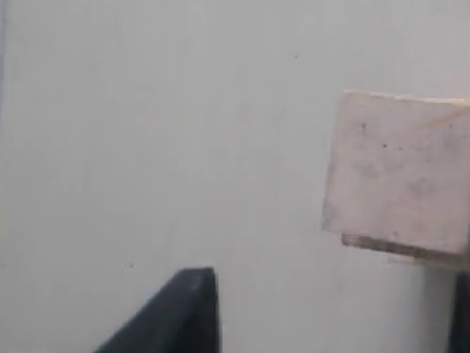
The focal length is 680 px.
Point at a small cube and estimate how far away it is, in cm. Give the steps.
Position in the image: (412, 175)
Edges: (402, 249), (423, 101)
Apparent size = √((423 − 402)² + (249 − 101)²) = 149 px
True size ≈ 3.9 cm
Distance = focal length × true size ÷ apparent size = 680 × 3.9 ÷ 149 = 17.8 cm
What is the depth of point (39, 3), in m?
0.513
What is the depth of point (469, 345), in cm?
10.5
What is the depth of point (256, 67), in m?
0.450
